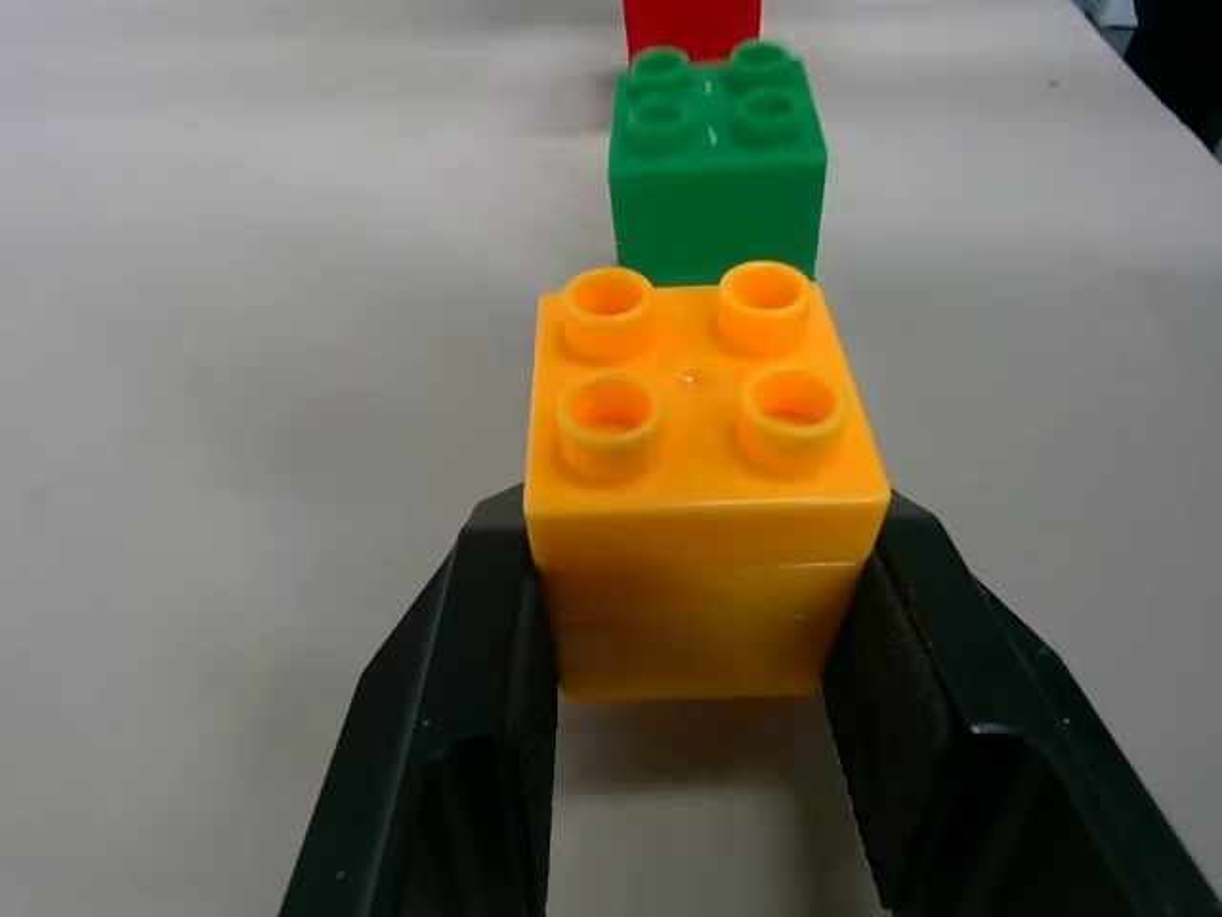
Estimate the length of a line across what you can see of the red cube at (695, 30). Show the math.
Real size ≈ 3.0 cm
Endpoints: (627, 30), (758, 30)
Size in pixels = 758 - 627 = 131 px
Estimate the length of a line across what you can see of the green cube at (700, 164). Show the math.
Real size ≈ 3.1 cm
Endpoints: (610, 170), (826, 156)
Size in pixels = sqrt((826 - 610)^2 + (170 - 156)^2) = 216 px
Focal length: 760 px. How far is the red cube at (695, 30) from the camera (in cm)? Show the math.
Distance from the camera = focal length * real size / size in pixels = 760 * 3.0 / 131 = 17.4 cm
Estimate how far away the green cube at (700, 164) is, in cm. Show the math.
Distance from the camera = focal length * real size / size in pixels = 760 * 3.1 / 216 = 10.9 cm
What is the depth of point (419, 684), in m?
0.062
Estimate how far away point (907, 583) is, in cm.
6.8
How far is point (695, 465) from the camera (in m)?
0.070
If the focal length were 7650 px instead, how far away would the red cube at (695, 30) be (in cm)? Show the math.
Distance from the camera = focal length * real size / size in pixels = 7650 * 3.0 / 131 = 175.2 cm
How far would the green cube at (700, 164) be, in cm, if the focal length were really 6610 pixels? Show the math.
Distance from the camera = focal length * real size / size in pixels = 6610 * 3.1 / 216 = 94.9 cm
